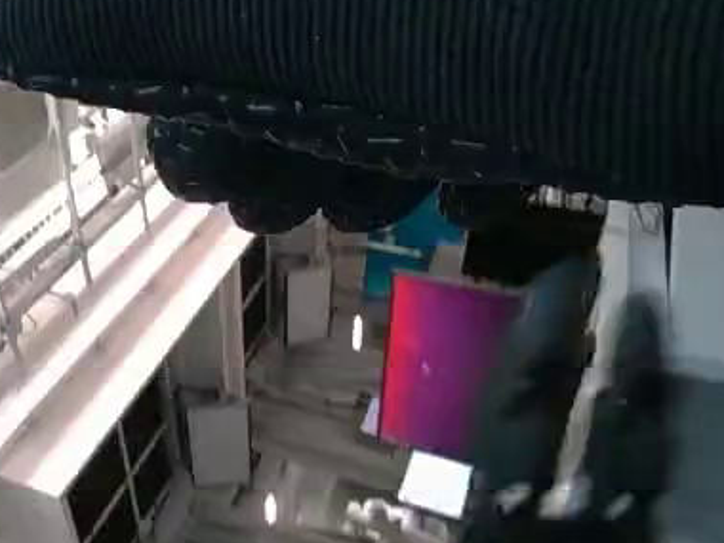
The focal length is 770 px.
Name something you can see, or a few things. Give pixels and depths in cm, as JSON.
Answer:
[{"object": "glove", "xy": [467, 21], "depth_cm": 6.4}]

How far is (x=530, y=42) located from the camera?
0.063 meters

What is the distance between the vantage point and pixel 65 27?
73mm

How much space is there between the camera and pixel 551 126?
2.58 inches

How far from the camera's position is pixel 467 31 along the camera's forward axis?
0.210 ft

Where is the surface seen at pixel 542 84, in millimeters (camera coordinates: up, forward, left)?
(15, 64, -14)

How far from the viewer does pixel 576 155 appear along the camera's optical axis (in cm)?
6.6

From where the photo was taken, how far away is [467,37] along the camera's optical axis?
0.064m

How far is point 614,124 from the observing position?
0.209 feet

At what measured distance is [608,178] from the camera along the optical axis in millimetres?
67

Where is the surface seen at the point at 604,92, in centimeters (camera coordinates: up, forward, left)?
(1.4, 6.3, -1.9)
